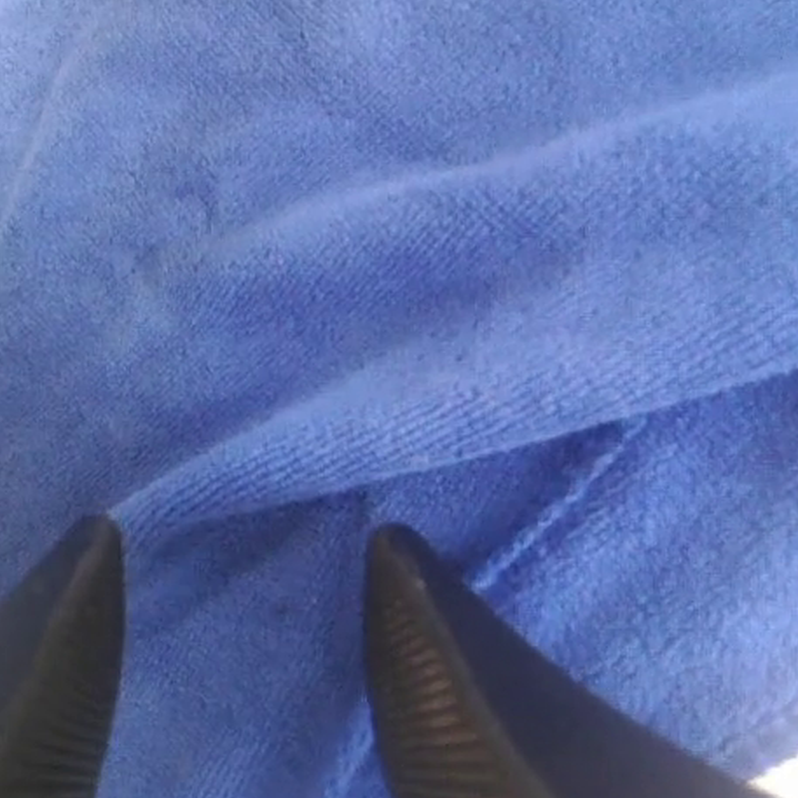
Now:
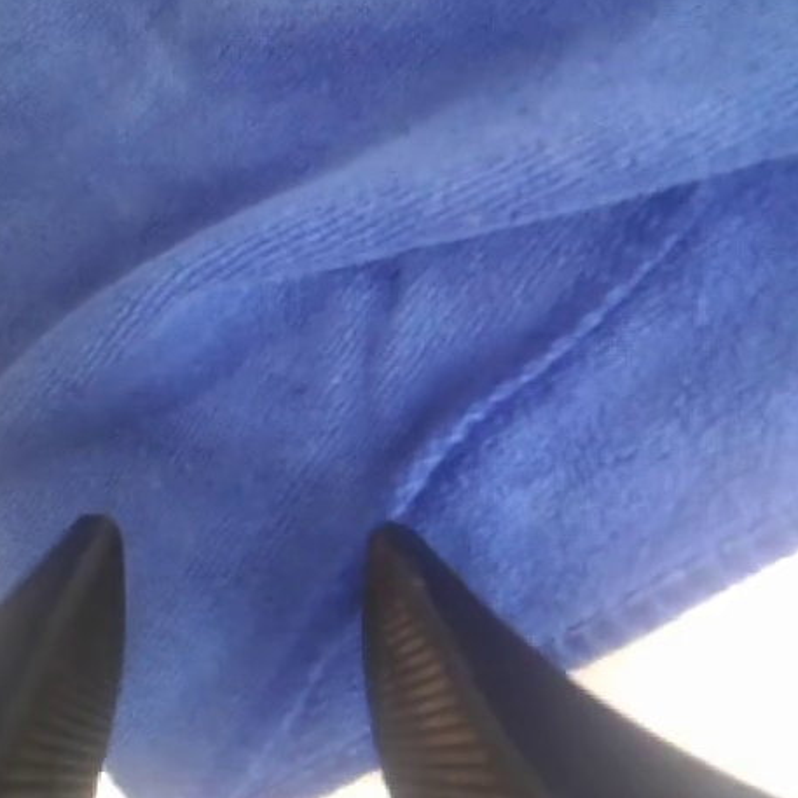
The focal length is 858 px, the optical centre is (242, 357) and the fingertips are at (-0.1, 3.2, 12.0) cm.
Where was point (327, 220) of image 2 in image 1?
[290, 460]
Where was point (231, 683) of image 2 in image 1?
out of view
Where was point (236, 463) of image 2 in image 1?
[226, 686]
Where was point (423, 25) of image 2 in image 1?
[370, 277]
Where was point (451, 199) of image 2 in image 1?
[399, 441]
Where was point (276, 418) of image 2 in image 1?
[262, 639]
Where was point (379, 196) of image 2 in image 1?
[335, 438]
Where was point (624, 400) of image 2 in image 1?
[586, 619]
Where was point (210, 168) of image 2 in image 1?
[192, 397]
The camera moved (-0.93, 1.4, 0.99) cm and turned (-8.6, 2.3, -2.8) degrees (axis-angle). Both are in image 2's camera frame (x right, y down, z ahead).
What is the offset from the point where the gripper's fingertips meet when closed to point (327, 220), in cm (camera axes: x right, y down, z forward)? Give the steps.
In image 1: (290, 460)
Lens distortion: small
Corrected for the turn = (290, 460) rotated by (8.6, -2.3, 2.8) degrees = (253, 332)
Parallax in y = 332 - 220 = 112 px
Pixels from centre = 332 - 357 = -25 px
Depth = (focal length × move down - pixels from centre × move ahead) / parallax = (858 × 1.4 - (-25) × 0.99) / 112 = (1201.2 - (-24.75)) / 112 = 1225.95 / 112 = 10.9 cm
Right of the camera = (x - centre x) × depth / focal length = (327 - 242) × 10.9 / 858 = 1.1 cm
Down from the camera = (y - centre y) × depth / focal length = (220 - 357) × 10.9 / 858 = -1.7 cm
Offset = (right, down, depth) - fingertips = (1.1, -1.7, 10.9) - (-0.1, 3.2, 12.0) = (1.2, -4.9, -1.1) cm
Between the fingers? no
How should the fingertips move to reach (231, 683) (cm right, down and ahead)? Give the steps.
In image 1: out of view, so can't triangulate
Depth ≈ 13.5 cm
Right of the camera = (x - centre x) × depth / focal length = (231 - 242) × 13.5 / 858 = -0.2 cm
Down from the camera = (y - centre y) × depth / focal length = (683 - 357) × 13.5 / 858 = 5.1 cm
Offset = (right, down, depth) - fingertips = (-0.2, 5.1, 13.5) - (-0.1, 3.2, 12.0) = (-0.1, 1.9, 1.5) cm
Between the fingers? no
